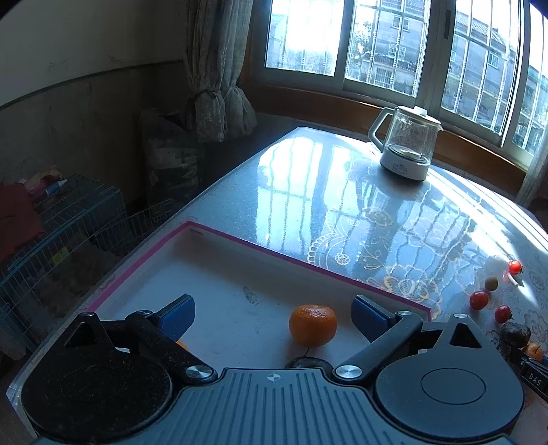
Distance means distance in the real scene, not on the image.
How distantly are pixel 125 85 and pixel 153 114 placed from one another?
279 millimetres

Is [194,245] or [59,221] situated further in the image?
[59,221]

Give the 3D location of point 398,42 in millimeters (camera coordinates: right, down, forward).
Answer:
(600, -935, 851)

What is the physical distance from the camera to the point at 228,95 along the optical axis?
42.44 inches

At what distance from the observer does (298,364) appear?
0.578 ft

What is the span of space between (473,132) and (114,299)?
1433 millimetres

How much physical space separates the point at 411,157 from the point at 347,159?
16.1 centimetres

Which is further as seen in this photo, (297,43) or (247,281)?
(297,43)

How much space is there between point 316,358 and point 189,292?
13.8 cm

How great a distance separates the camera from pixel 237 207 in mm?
380

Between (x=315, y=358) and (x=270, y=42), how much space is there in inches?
55.16

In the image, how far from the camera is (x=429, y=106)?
0.938m

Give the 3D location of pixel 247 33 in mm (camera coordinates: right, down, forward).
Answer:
(-132, -1000, 954)

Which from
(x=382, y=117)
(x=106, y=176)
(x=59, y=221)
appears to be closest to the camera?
(x=382, y=117)

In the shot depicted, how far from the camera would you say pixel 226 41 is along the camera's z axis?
885 millimetres

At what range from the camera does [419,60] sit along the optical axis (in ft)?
2.797

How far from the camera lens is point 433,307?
25.6 centimetres

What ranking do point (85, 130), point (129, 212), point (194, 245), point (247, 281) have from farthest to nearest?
point (129, 212)
point (85, 130)
point (194, 245)
point (247, 281)

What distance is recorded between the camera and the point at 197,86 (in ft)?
3.187

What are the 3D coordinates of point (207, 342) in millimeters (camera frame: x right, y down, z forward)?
(-59, 92, 205)

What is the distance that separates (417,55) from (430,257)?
3.722 ft

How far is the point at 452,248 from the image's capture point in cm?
35.3

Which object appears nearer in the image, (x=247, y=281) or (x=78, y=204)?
(x=247, y=281)
